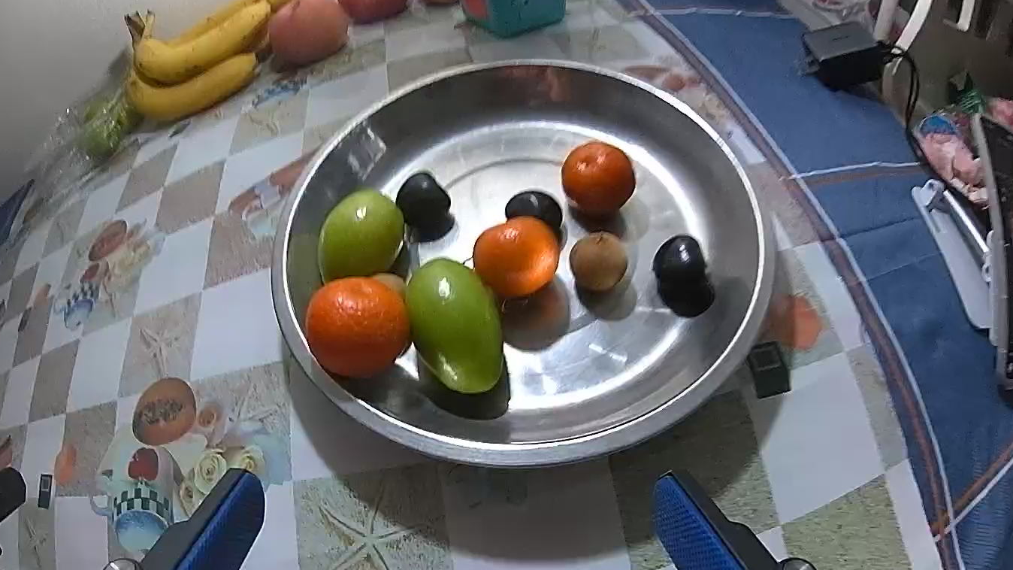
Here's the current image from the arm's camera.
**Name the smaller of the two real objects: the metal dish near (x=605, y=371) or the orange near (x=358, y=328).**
The orange.

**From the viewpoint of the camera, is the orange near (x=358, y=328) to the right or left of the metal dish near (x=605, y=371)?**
Left.

